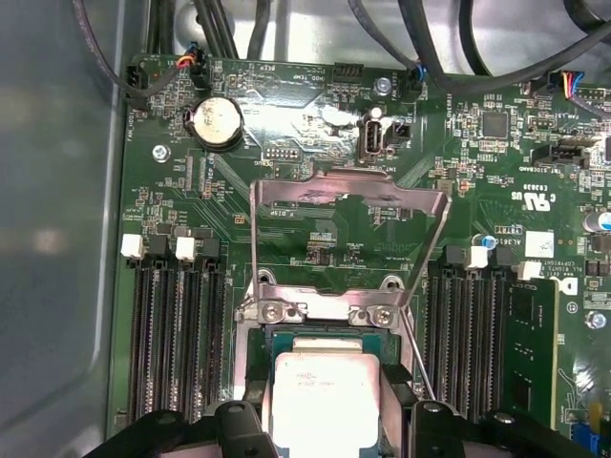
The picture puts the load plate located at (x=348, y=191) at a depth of 16.4 centimetres.
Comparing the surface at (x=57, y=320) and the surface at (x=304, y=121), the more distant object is the surface at (x=304, y=121).
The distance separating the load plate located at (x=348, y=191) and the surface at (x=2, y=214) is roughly 11.9 centimetres.
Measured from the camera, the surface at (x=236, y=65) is 16.6 centimetres away.
